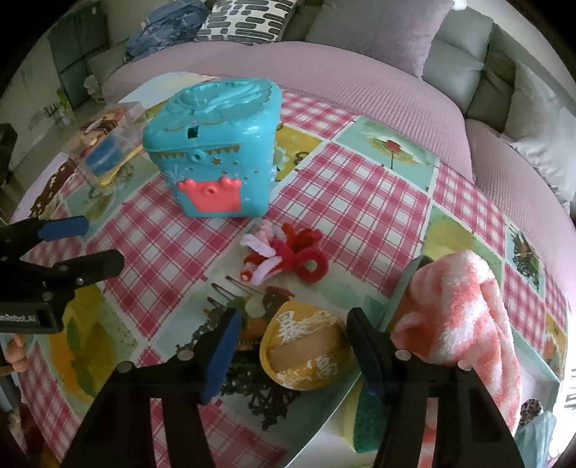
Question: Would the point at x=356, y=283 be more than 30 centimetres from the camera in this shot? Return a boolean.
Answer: False

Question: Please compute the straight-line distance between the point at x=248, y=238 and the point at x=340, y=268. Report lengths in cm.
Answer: The distance is about 6.7 centimetres.

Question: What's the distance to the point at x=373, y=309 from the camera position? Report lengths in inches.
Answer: Around 5.5 inches.

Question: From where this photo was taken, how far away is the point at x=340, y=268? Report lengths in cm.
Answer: Estimated at 15.2 centimetres.

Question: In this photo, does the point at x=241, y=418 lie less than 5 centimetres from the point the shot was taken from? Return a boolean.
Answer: False

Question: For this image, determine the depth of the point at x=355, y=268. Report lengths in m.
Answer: I'd estimate 0.153 metres.

